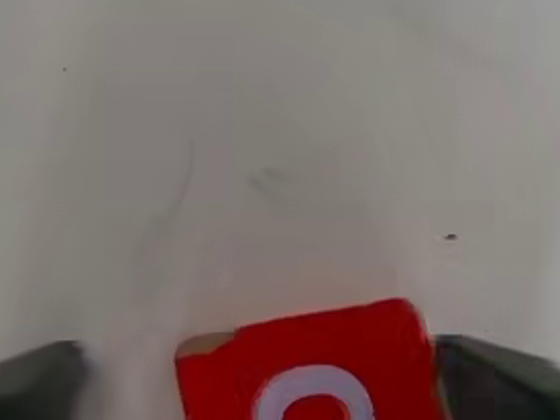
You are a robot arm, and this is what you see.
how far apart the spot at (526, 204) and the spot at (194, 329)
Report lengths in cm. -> 5.0
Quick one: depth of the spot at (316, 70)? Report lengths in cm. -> 11.6
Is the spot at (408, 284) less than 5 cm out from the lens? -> No.
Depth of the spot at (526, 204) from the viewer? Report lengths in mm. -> 116
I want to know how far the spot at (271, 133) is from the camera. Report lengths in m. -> 0.114
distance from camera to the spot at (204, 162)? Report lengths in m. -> 0.112
